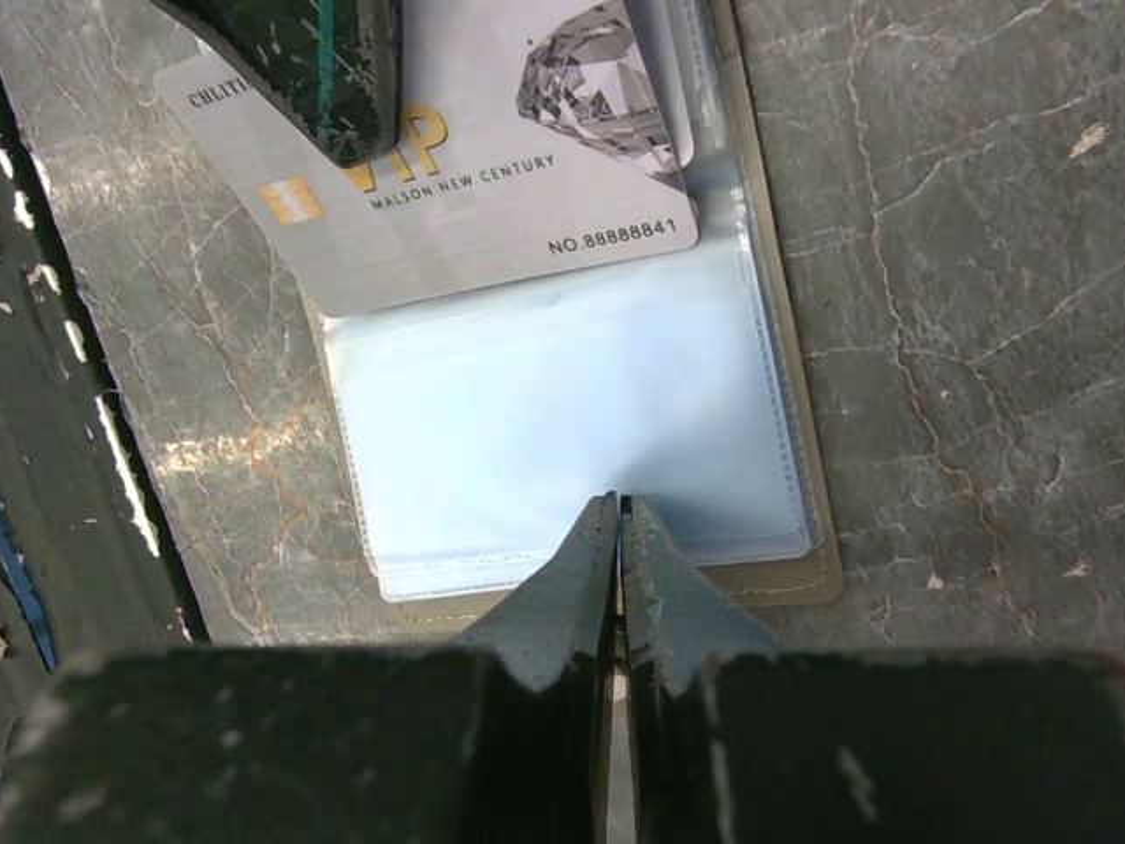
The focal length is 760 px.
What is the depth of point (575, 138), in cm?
12.7
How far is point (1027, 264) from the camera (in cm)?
12.4
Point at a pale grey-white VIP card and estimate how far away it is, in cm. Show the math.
Location: (524, 189)
Opposite edges: (405, 49), (453, 292)
Apparent size = sqrt((453 - 405)^2 + (292 - 49)^2) = 248 px
Actual size ≈ 4.4 cm
Depth = focal length * actual size / apparent size = 760 * 4.4 / 248 = 13.5 cm
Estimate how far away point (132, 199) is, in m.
0.179
